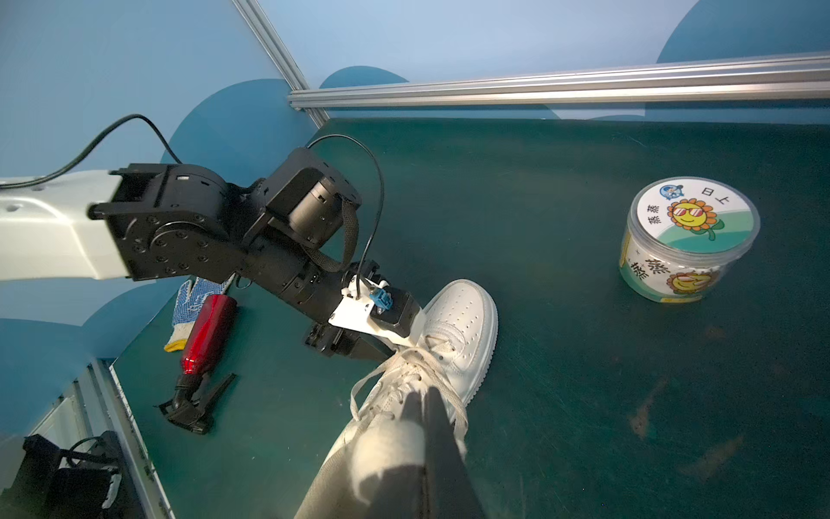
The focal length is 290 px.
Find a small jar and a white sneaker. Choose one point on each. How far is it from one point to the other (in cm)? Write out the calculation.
Small jar: at (693, 222), depth: about 24.5 cm
White sneaker: at (448, 363), depth: about 27.1 cm
Offset in the image plane: about 23.7 cm
Depth offset = 27.1 - 24.5 = 2.6 cm
Distance = sqrt(offset in the image plane^2 + depth offset^2) = sqrt(23.7^2 + 2.6^2) = 23.8 cm
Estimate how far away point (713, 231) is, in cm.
23.7
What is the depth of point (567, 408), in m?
0.276
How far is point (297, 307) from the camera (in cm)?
27.6
